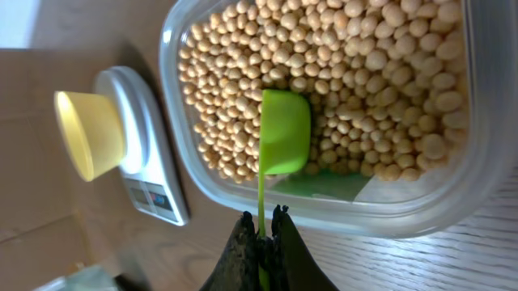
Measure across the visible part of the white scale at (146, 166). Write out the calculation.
Real size ≈ 21.7 cm
Edges: (115, 66), (166, 221)
Apparent size = sqrt((166 - 115)^2 + (221 - 66)^2) = 163 px
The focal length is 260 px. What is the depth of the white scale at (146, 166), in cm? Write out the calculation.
Depth = focal length * real size / apparent size = 260 * 21.7 / 163 = 34.6 cm
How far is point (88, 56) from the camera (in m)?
0.467
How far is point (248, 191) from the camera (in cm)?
14.5
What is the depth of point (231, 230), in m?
0.290
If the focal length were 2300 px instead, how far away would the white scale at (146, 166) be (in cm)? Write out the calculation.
Depth = focal length * real size / apparent size = 2300 * 21.7 / 163 = 306.2 cm
